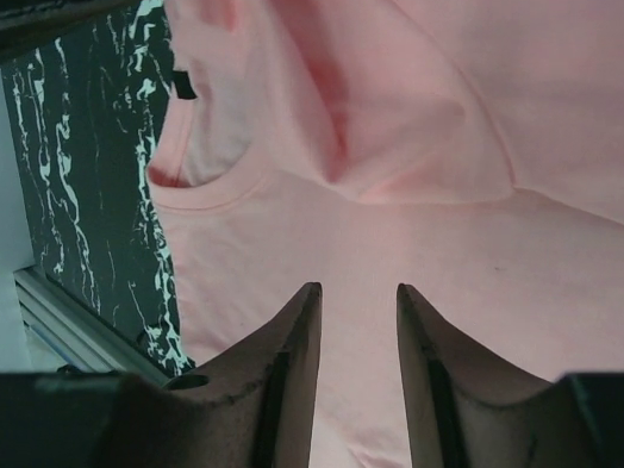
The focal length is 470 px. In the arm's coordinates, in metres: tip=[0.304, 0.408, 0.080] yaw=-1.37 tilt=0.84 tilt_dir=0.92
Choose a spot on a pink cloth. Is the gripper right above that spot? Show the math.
Pink cloth: at (494, 128)
Going straight down, the gripper lands at: (449, 246)
Error right in the picture: about 0.017 m
Error up in the picture: about 0.050 m
Picture right, in the arm's axes = (cos(yaw), sin(yaw)) = (cos(-1.37), sin(-1.37)) = (0.199, -0.980)
Picture up, in the arm's axes = (-sin(yaw), cos(yaw)) = (0.980, 0.199)
Move = error right * picture right + error up * picture up = 0.017 * (0.199, -0.980) + 0.050 * (0.980, 0.199) = (0.052, -0.007) m
New position = tip + move = (0.304, 0.408) + (0.052, -0.007) = (0.356, 0.401) m
Length of the move = sqrt(0.052^2 + (-0.007)^2) = 0.052 m
Lined up (within 0.02 m)? 0.052 >= 0.02, so no
